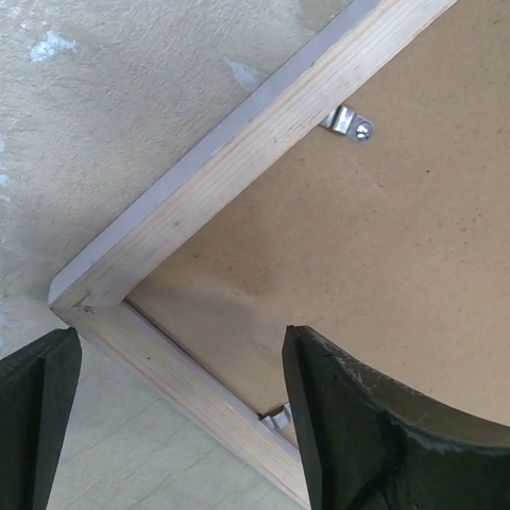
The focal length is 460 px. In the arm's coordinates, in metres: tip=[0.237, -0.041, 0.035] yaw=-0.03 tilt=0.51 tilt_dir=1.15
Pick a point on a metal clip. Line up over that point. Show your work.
Metal clip: pixel (344, 122)
Spot straight below the gripper: (174, 311)
Offset right in the image ≈ 0.055 m
Offset up in the image ≈ 0.066 m
Image right, in the arm's axes = (cos(yaw), sin(yaw)) = (cos(-0.03), sin(-0.03)) = (1.000, -0.030)
Image up, in the arm's axes = (-sin(yaw), cos(yaw)) = (0.030, 1.000)
Move = offset right × image right + offset up × image up = 0.055 × (1.000, -0.030) + 0.066 × (0.030, 1.000) = (0.057, 0.064) m
Goal = tip + move = (0.237, -0.041) + (0.057, 0.064) = (0.294, 0.023) m
Length of the move = √(0.057² + 0.064²) = 0.086 m
Already lined up (within 0.02 m)? 0.086 ≥ 0.02, so no
